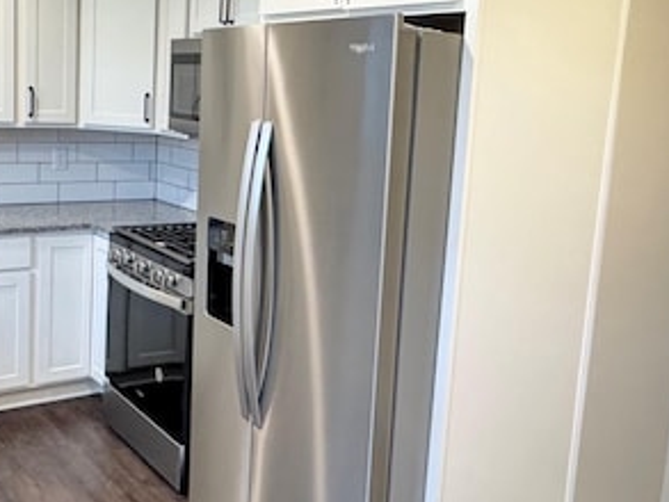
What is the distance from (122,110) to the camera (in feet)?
12.6

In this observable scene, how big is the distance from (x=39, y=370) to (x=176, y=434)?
3.38 ft

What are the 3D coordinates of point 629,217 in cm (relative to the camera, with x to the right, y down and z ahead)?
(91, -11, 245)

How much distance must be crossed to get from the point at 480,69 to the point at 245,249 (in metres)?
0.80

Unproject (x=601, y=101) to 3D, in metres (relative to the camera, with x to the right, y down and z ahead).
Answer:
(0.77, -0.44, 2.27)

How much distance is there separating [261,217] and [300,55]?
0.46 meters

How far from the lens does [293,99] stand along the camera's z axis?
206 centimetres

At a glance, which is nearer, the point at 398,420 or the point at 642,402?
the point at 398,420

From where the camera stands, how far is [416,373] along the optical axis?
6.70 ft

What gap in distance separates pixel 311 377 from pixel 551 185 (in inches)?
33.4

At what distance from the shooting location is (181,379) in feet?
10.0

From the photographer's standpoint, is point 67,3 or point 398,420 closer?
point 398,420

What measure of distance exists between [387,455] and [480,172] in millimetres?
757

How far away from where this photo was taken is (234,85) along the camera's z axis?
2.30m

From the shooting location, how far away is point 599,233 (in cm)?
237

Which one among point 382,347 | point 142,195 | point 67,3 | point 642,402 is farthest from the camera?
point 142,195

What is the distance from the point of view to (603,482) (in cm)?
261

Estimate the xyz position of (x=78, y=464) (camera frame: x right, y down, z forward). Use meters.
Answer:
(-1.07, 0.89, 3.25)

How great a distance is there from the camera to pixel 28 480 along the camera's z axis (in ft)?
10.1

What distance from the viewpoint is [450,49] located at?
1.89 metres

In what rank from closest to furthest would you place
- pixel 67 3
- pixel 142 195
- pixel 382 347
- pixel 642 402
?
pixel 382 347 → pixel 642 402 → pixel 67 3 → pixel 142 195

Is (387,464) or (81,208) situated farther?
(81,208)

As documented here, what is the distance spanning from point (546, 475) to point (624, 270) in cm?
67
